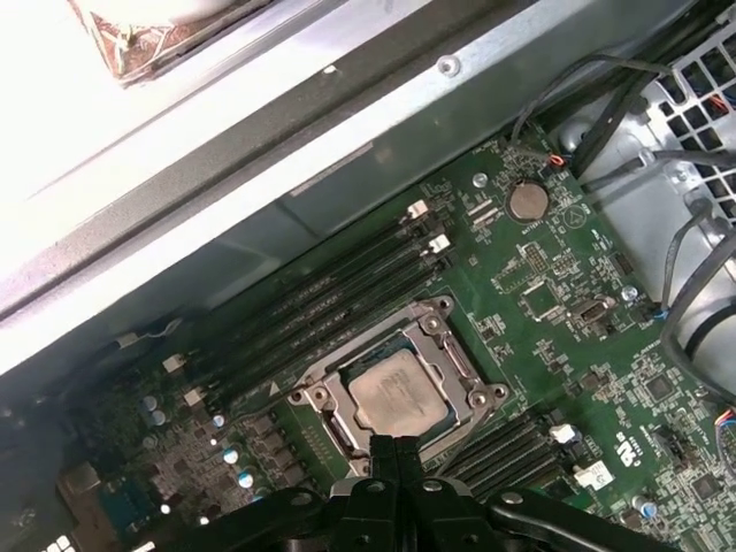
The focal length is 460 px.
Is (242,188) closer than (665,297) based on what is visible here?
Yes

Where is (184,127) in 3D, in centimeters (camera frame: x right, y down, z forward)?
(-10.9, -9.3, 27.4)

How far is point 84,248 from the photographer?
98 millimetres

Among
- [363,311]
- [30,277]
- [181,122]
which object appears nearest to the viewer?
[30,277]

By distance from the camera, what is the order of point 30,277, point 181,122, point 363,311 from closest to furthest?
point 30,277, point 363,311, point 181,122

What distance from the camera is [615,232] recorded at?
0.258m

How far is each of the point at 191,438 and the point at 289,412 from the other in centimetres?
5.6

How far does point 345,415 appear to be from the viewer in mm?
238

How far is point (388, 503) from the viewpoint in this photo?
0.334 ft

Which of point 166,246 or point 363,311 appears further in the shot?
point 363,311

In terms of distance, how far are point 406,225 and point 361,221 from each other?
0.024 metres

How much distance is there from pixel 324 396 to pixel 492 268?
0.368 feet

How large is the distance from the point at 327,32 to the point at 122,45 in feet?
0.396

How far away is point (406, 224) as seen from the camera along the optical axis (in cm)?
24.3

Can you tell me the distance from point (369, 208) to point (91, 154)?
0.585 feet

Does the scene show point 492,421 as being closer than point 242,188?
No

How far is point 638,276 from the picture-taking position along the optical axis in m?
0.256

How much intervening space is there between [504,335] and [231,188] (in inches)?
7.35

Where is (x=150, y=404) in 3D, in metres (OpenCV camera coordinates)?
(-0.114, 0.065, 0.240)

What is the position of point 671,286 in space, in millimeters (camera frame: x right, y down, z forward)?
(172, 3, 254)

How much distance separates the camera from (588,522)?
97mm

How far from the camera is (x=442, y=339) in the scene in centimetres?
24.2

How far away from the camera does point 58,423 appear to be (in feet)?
0.676
